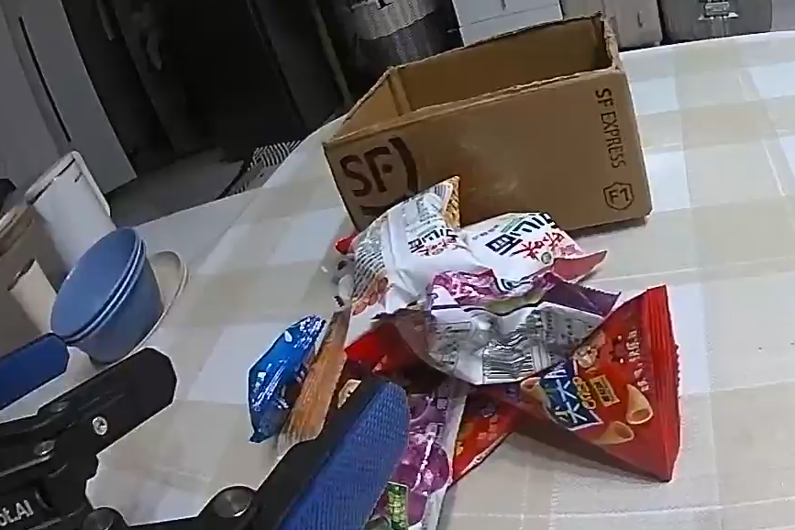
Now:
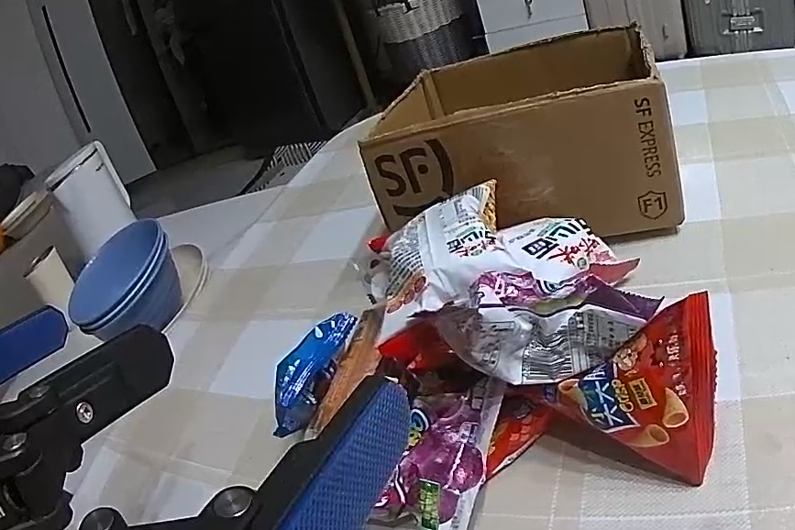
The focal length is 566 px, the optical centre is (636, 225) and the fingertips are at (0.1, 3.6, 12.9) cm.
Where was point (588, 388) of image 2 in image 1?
[549, 386]
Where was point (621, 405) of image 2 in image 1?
[584, 402]
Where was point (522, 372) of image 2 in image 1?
[483, 372]
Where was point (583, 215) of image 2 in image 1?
[548, 208]
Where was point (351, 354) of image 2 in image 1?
[322, 357]
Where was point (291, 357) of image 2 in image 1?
[262, 362]
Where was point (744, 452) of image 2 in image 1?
[714, 446]
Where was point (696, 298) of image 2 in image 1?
[654, 292]
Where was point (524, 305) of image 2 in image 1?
[481, 305]
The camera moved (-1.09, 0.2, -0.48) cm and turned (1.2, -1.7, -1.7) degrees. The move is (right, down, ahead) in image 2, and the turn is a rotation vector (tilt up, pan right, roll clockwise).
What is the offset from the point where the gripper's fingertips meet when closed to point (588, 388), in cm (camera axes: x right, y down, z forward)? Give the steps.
Same point in image 1: (549, 386)
Lens distortion: small
Without the rotation = (549, 386) rotated by (-1.2, 1.7, 1.7) degrees = (561, 396)
Parallax in x = 561 - 588 = -27 px
Pixels from centre = 561 - 636 = -75 px
Depth = (focal length * move right - pixels from centre * move ahead) / parallax = (566 * (-1.09) - (-75) * (-0.48)) / (-27) = (-616.94 - 36) / (-27) = -652.94 / (-27) = 24.2 cm
Right of the camera: about -2.1 cm
Down from the camera: about 7.2 cm
From the fingertips = (right, down, depth) - fingertips = (-2.1, 7.2, 24.2) - (0.1, 3.6, 12.9) = (-2.2, 3.6, 11.3) cm
Between the fingers? no
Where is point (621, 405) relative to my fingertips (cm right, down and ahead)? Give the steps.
Same point in image 1: (584, 402)
Lens distortion: too large to triangulate
Depth by eye: about 24.1 cm
Right of the camera: about -0.7 cm
Down from the camera: about 7.9 cm
From the fingertips = (right, down, depth) - fingertips = (-0.7, 7.9, 24.1) - (0.1, 3.6, 12.9) = (-0.8, 4.3, 11.2) cm
Between the fingers? no
